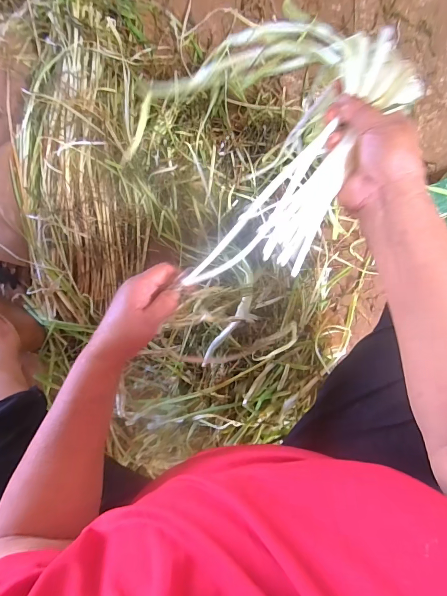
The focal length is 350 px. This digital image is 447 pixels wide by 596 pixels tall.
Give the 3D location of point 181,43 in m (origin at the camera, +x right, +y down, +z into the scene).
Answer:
(-0.092, -0.555, 0.757)

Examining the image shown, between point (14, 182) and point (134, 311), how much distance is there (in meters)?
0.575

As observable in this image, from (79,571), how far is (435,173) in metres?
0.832

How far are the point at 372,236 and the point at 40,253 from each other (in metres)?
0.663

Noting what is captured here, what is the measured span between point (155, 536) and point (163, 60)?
866 millimetres

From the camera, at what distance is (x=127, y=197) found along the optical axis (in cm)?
73.9

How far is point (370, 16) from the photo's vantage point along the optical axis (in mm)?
720

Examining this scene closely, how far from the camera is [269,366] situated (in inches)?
24.30

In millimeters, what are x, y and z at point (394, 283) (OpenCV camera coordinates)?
(142, -12, 286)

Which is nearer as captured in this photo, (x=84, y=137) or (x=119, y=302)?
(x=119, y=302)

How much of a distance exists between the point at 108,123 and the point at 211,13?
0.340 meters

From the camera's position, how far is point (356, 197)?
285 mm

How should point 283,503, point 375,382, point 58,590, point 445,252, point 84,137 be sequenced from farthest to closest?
point 84,137, point 375,382, point 445,252, point 283,503, point 58,590

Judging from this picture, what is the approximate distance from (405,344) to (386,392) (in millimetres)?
66

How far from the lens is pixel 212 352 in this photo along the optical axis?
0.622 m

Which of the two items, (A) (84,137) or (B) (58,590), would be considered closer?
(B) (58,590)

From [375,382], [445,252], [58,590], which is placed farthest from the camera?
[375,382]

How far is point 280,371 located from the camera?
610 mm

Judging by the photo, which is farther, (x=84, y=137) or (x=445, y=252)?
(x=84, y=137)

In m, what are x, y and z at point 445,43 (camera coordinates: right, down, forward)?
(0.450, -0.515, 0.702)

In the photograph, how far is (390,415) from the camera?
1.075ft

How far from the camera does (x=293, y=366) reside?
2.014 feet

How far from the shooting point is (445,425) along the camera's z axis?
0.267 metres
